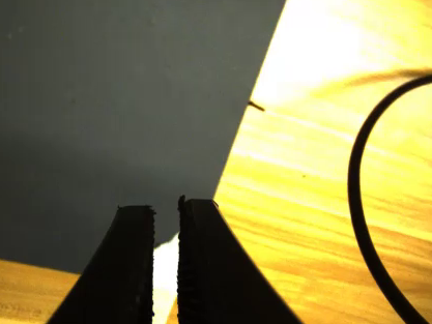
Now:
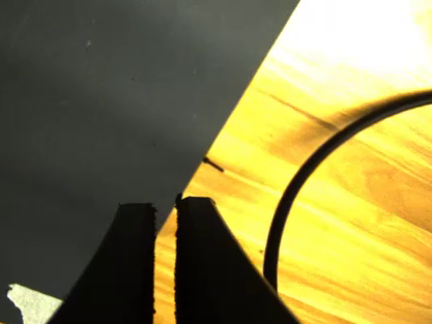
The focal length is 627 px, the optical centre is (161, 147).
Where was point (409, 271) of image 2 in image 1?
[421, 175]
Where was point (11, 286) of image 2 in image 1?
hidden
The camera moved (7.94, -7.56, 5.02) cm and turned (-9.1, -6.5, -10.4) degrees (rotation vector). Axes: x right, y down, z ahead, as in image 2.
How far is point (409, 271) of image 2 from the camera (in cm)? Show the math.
In image 1: (421, 175)
Lens distortion: small
Without the rotation = (421, 175) rotated by (9.1, 6.5, 10.4) degrees = (508, 130)
Disparity in y = 130 - 271 = -141 px
Pixels from centre = 130 - 147 = -17 px
Depth = (focal length * move down - pixels from centre * move ahead) / disparity = (627 * (-7.56) - (-17) * 5.02) / (-141) = (-4740.12 - (-85.34)) / (-141) = -4654.78 / (-141) = 33.0 cm
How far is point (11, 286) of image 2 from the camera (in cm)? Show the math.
In image 1: hidden, so can't triangulate
Depth: about 31.0 cm
